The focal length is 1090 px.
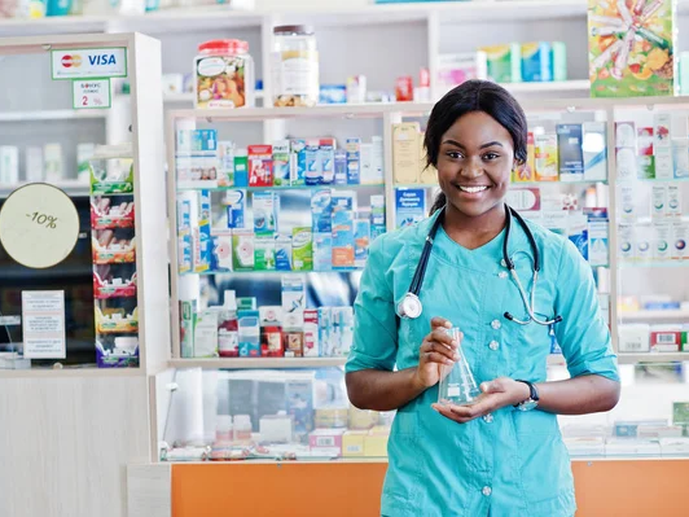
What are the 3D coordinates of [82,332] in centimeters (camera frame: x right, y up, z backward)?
(-91, -26, -376)

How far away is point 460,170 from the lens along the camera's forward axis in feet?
6.36

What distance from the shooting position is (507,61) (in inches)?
230

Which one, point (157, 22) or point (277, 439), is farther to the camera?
point (157, 22)

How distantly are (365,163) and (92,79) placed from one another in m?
0.97

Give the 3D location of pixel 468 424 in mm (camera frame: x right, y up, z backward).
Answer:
(219, -294, -1924)

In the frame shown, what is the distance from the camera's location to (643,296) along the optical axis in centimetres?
596

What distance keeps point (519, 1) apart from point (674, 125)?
225 centimetres

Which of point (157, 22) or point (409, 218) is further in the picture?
point (157, 22)

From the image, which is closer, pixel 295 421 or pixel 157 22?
pixel 295 421

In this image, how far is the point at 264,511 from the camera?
12.1 feet

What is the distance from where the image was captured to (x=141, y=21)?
604 centimetres

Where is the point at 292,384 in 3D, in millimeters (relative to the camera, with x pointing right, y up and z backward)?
(-185, -444, -3837)

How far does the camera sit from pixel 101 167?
372 centimetres

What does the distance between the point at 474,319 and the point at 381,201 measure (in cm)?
192

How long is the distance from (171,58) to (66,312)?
2.90 m

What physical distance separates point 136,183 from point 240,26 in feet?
9.01

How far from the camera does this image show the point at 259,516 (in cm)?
369

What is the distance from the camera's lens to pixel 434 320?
1.83 m

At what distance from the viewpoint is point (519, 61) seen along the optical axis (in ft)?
19.2

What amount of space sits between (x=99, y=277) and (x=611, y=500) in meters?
1.88
